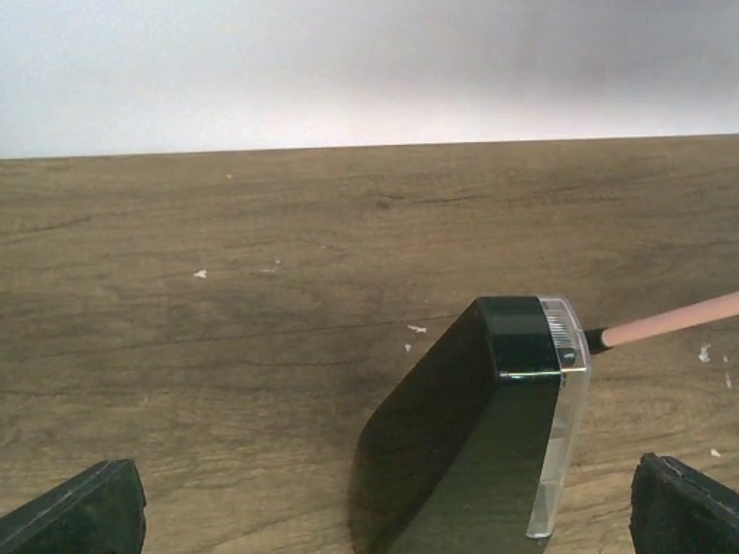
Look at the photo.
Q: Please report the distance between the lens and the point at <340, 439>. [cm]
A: about 37.8 centimetres
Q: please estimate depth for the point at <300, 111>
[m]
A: about 0.555 metres
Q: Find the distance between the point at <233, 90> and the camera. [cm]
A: about 52.8 centimetres
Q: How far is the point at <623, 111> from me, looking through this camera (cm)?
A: about 60.6 centimetres
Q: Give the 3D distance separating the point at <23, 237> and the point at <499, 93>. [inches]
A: about 18.3 inches
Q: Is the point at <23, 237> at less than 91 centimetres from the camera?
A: yes
